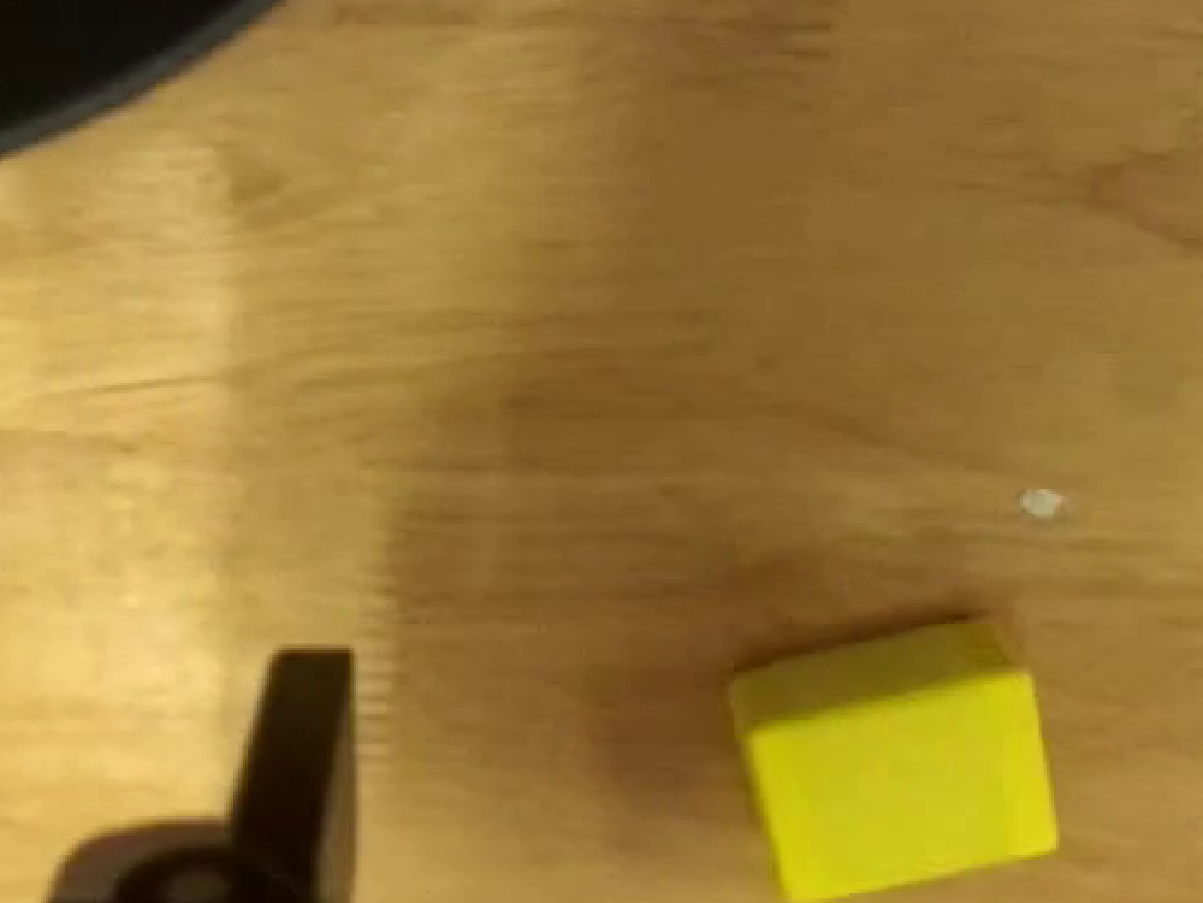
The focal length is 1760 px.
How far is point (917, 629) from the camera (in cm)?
24.2
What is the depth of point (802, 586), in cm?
24.2
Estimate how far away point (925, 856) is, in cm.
23.6
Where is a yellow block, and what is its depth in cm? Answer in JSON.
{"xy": [910, 786], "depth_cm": 23.3}
